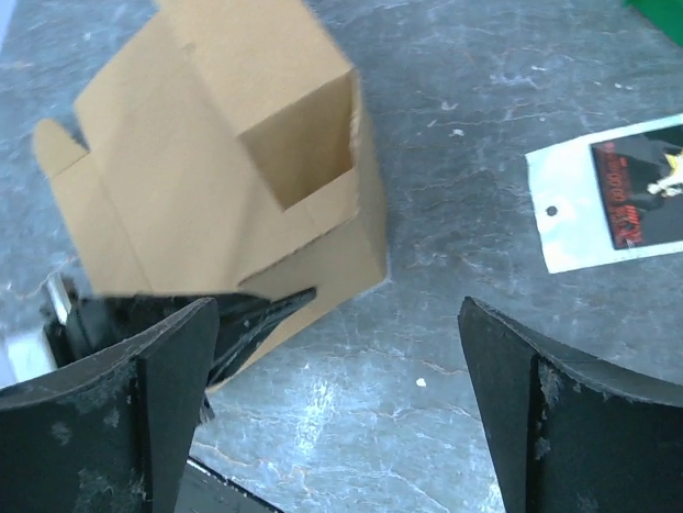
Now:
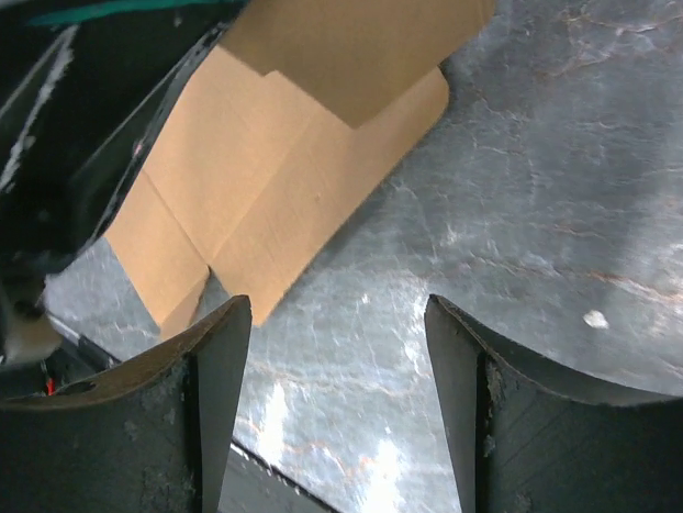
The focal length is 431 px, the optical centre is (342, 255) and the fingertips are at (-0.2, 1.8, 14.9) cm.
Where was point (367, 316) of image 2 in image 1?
[307, 377]
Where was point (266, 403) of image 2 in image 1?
[231, 433]
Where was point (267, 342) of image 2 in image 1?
[238, 391]
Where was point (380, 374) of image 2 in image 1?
[311, 411]
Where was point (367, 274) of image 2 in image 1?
[309, 352]
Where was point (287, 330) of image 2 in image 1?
[253, 384]
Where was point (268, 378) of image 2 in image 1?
[235, 415]
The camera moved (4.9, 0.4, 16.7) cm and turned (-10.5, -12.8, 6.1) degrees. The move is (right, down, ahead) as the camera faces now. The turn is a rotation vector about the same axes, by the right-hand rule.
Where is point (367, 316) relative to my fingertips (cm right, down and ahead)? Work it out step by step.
In image 1: (307, 377)
Lens distortion: small
Corrected for the turn = (307, 377) rotated by (10.5, 12.8, -6.1) degrees = (412, 293)
Parallax in x = 412 - 367 = 45 px
Pixels from centre = 412 - 342 = 70 px
Depth = (focal length * move right - pixels from centre * move ahead) / parallax = (431 * 4.9 - 70 * 16.7) / 45 = (2111.9 - 1169) / 45 = 942.9 / 45 = 21.0 cm
Right of the camera = (x - centre x) * depth / focal length = (367 - 342) * 21.0 / 431 = 1.2 cm
Down from the camera = (y - centre y) * depth / focal length = (316 - 255) * 21.0 / 431 = 3.0 cm
From the fingertips = (right, down, depth) - fingertips = (1.2, 3.0, 21.0) - (-0.2, 1.8, 14.9) = (1.4, 1.2, 6.1) cm
If I closed now, would that point be between the fingertips? no
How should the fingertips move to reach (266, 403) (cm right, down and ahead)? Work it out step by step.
In image 1: (231, 433)
Lens distortion: small
Corrected for the turn = (231, 433) rotated by (10.5, 12.8, -6.1) degrees = (347, 348)
Parallax in x = 347 - 266 = 81 px
Pixels from centre = 347 - 342 = 5 px
Depth = (focal length * move right - pixels from centre * move ahead) / parallax = (431 * 4.9 - 5 * 16.7) / 81 = (2111.9 - 83.5) / 81 = 2028.4 / 81 = 25.0 cm
Right of the camera = (x - centre x) * depth / focal length = (266 - 342) * 25.0 / 431 = -4.4 cm
Down from the camera = (y - centre y) * depth / focal length = (403 - 255) * 25.0 / 431 = 8.6 cm
From the fingertips = (right, down, depth) - fingertips = (-4.4, 8.6, 25.0) - (-0.2, 1.8, 14.9) = (-4.2, 6.8, 10.1) cm
If I closed now, would that point be between the fingertips? no
